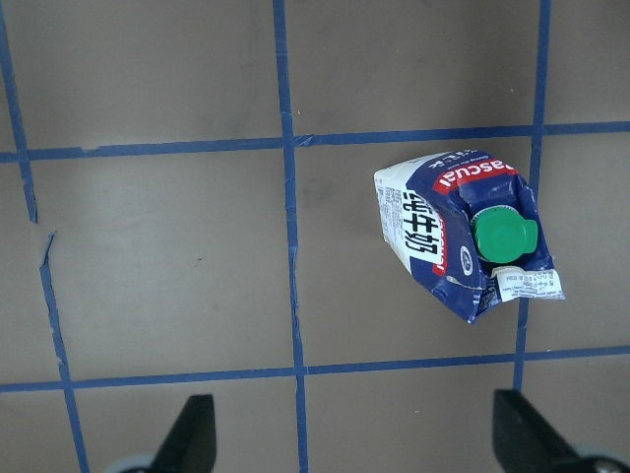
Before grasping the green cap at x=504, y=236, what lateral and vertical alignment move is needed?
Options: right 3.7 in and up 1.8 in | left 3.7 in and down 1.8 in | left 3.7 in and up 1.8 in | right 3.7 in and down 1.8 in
right 3.7 in and up 1.8 in
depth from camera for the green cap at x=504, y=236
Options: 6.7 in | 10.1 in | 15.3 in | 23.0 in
10.1 in
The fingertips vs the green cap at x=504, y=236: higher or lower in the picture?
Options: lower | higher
lower
